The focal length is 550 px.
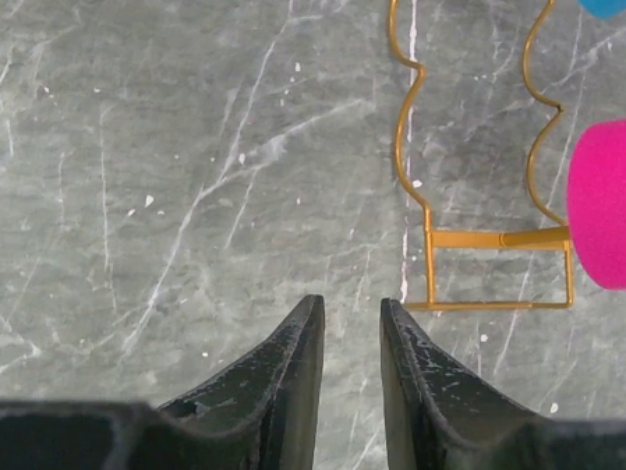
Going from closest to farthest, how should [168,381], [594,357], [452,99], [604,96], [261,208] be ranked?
1. [168,381]
2. [261,208]
3. [452,99]
4. [594,357]
5. [604,96]

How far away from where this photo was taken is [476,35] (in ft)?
1.568

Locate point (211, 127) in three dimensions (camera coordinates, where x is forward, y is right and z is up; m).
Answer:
(0.365, -0.066, 0.070)

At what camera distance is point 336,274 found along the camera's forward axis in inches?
15.51

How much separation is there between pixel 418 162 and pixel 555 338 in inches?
8.35

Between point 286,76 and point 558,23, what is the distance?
315mm

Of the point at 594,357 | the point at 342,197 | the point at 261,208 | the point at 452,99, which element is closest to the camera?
the point at 261,208

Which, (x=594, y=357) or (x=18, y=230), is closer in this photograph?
(x=18, y=230)

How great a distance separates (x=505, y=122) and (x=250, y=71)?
24.1 centimetres

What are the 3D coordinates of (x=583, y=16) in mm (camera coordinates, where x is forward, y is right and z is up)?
(549, 283, 230)

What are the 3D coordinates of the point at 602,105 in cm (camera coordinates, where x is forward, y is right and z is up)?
(54.9, 30.4, 13.6)

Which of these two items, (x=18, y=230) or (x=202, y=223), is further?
(x=202, y=223)

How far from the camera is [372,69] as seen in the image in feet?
1.394

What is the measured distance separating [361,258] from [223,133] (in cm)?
13.3

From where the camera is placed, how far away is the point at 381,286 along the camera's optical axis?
409mm

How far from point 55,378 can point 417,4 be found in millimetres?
383

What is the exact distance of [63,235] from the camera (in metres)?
0.322

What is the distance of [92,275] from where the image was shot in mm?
326

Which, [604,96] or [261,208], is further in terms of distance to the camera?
[604,96]

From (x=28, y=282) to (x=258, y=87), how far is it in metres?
0.189

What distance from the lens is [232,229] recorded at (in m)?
0.364

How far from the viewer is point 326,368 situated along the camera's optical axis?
383mm

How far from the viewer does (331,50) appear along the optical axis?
41.1 centimetres
